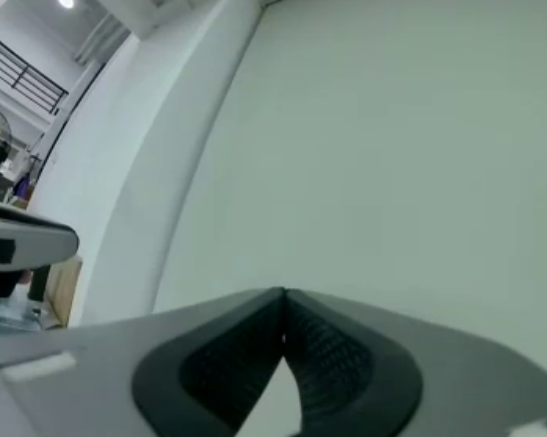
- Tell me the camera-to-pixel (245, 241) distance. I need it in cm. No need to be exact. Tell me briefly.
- I'd say 61 cm.
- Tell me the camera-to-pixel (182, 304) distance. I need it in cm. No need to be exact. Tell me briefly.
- I'd say 66 cm.
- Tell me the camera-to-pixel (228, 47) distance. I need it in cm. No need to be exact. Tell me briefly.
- I'd say 90 cm.
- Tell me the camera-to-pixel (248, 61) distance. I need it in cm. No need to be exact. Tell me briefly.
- I'd say 90 cm.
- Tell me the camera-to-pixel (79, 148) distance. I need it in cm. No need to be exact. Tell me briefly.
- I'd say 118 cm.
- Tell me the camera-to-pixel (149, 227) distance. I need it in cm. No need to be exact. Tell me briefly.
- I'd say 73 cm.
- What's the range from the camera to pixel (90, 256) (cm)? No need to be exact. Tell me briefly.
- Pixel (90, 256) sits about 61 cm away.
